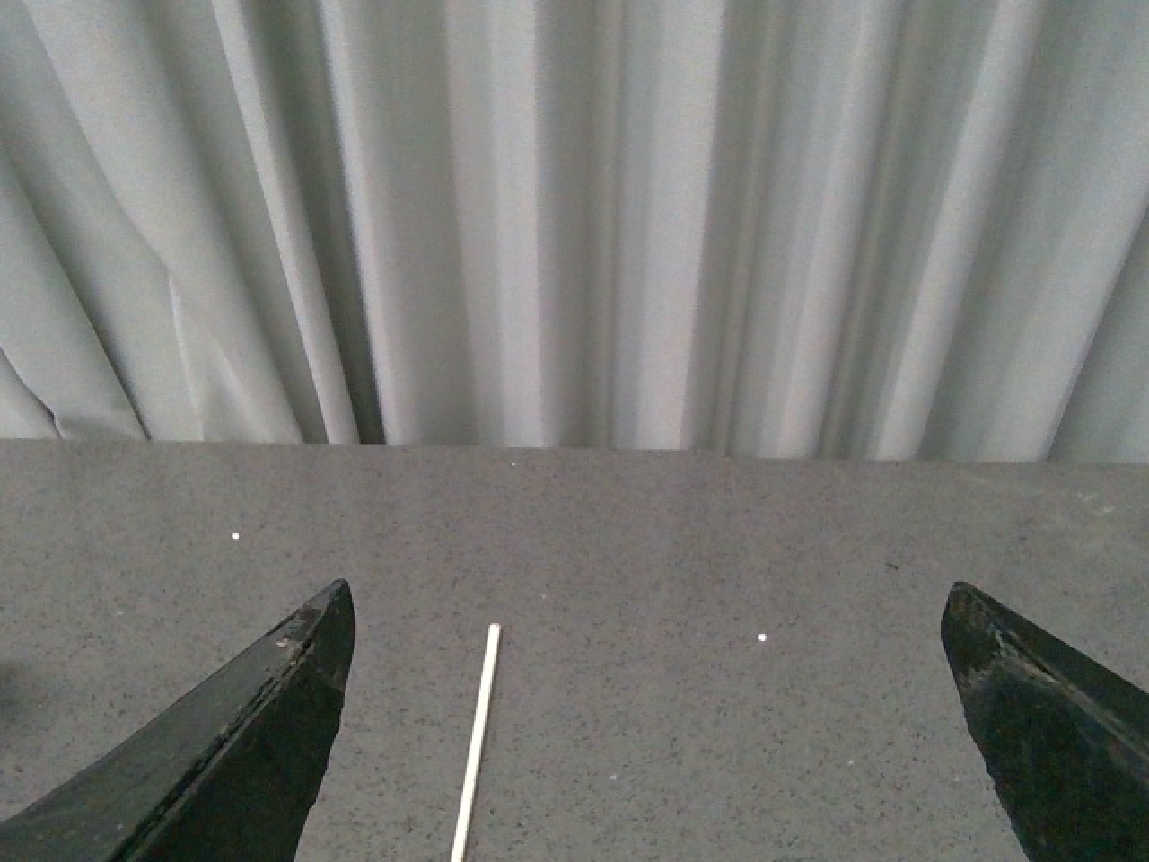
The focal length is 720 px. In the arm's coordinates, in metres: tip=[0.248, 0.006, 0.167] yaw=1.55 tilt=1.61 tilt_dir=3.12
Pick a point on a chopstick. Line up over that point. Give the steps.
Chopstick: pixel (476, 742)
Spot straight below the gripper: below the image
Error right in the image ≈ -0.069 m
Error up in the image ≈ 0.202 m
Image right, in the arm's axes = (cos(yaw), sin(yaw)) = (cos(1.55), sin(1.55)) = (0.021, 1.000)
Image up, in the arm's axes = (-sin(yaw), cos(yaw)) = (-1.000, 0.021)
Move = error right * image right + error up * image up = -0.069 * (0.021, 1.000) + 0.202 * (-1.000, 0.021) = (-0.203, -0.065) m
Target = tip + move = (0.248, 0.006) + (-0.203, -0.065) = (0.045, -0.059) m
Length of the move = sqrt((-0.203)^2 + (-0.065)^2) = 0.213 m
Already lined up (within 0.02 m)? 0.213 >= 0.02, so no
